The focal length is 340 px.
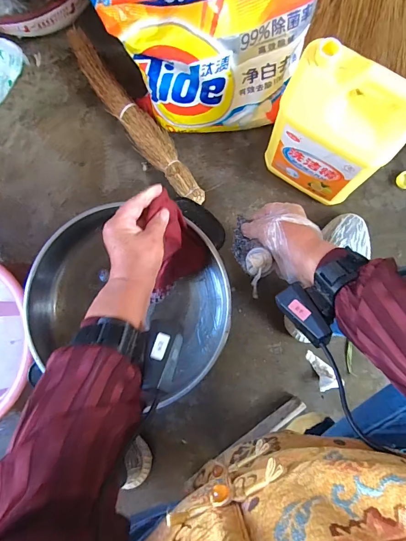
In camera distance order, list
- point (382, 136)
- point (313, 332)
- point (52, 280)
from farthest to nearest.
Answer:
point (52, 280) > point (382, 136) > point (313, 332)

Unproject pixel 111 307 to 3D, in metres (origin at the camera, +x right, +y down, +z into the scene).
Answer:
(-0.094, 0.038, 0.347)

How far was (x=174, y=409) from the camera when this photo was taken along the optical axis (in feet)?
2.116

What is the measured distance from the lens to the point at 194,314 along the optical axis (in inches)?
22.83

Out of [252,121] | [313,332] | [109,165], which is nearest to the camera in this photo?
[313,332]

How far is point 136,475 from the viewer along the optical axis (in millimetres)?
586

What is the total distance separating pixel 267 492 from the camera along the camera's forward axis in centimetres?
19.8

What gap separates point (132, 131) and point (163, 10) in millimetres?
222

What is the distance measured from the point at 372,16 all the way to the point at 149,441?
0.825 metres

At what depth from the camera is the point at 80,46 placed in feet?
2.143

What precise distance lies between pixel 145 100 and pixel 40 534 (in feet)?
2.266

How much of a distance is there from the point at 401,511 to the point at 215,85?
1.814ft

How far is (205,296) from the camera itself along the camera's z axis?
575 millimetres

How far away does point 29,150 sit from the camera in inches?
28.51

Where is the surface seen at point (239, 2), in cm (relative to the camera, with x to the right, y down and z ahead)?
(4.7, -34.4, 43.5)

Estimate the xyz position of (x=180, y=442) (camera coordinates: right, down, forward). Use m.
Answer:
(-0.042, 0.324, 0.639)

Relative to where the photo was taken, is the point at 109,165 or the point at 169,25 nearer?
the point at 169,25

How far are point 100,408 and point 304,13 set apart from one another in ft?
1.807

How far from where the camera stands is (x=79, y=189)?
708 millimetres

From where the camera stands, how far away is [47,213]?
0.711m

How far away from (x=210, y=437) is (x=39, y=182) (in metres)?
0.623

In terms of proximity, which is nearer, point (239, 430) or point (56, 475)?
point (56, 475)

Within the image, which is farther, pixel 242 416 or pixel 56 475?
pixel 242 416
